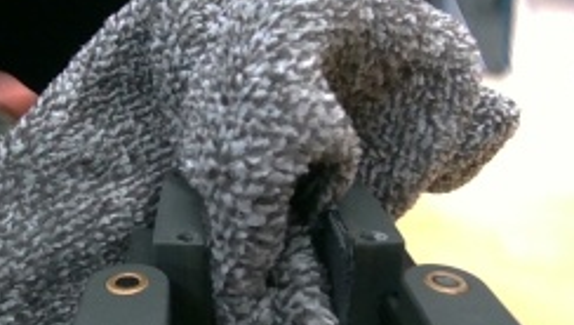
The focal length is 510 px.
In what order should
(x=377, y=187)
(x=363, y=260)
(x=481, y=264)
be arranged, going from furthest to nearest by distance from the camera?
(x=481, y=264) > (x=377, y=187) > (x=363, y=260)

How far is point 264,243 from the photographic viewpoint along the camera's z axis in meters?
0.08

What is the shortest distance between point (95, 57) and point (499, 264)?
0.28 m

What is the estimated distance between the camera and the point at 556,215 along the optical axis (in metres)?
0.35

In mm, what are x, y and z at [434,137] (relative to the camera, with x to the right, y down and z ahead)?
(26, -4, 96)

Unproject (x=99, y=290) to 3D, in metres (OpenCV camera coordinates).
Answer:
(-0.025, 0.017, 0.066)

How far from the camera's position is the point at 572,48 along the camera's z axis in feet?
7.55

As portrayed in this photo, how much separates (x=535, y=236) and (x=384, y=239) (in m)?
0.29

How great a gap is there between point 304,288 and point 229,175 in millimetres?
22

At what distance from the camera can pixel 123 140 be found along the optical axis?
0.10 metres

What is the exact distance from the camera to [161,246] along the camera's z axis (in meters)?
0.07

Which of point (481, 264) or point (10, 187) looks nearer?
point (10, 187)

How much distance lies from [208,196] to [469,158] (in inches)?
2.15

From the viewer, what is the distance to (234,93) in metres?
0.08

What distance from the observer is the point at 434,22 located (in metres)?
0.09

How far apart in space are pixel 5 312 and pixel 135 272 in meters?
0.04

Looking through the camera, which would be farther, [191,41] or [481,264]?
[481,264]

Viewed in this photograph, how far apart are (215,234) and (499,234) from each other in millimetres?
301

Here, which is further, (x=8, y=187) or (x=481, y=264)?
(x=481, y=264)

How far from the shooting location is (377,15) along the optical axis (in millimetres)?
87

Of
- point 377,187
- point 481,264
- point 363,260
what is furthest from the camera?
point 481,264

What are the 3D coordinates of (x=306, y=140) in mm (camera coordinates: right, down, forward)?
(3, -3, 78)

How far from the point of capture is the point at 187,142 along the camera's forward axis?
8.9 cm
